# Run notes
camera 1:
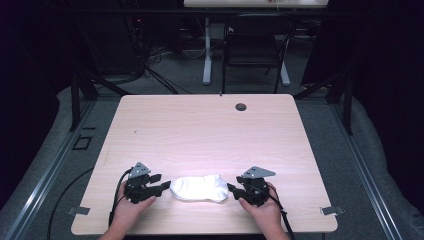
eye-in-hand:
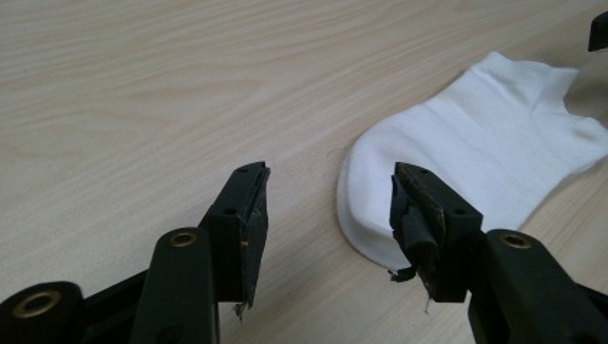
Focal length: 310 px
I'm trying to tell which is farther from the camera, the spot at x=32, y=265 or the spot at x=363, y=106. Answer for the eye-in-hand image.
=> Between the spot at x=32, y=265 and the spot at x=363, y=106, the object deeper in the scene is the spot at x=363, y=106.
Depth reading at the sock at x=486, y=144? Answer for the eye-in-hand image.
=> The z-distance from the camera to the sock at x=486, y=144 is 18.2 centimetres.
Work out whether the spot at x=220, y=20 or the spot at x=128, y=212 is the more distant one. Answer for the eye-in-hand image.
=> Comparing the spot at x=220, y=20 with the spot at x=128, y=212, the object at greater depth is the spot at x=220, y=20.
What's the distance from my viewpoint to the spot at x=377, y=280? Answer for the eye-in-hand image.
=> The estimated depth of the spot at x=377, y=280 from the camera is 13.3 centimetres.
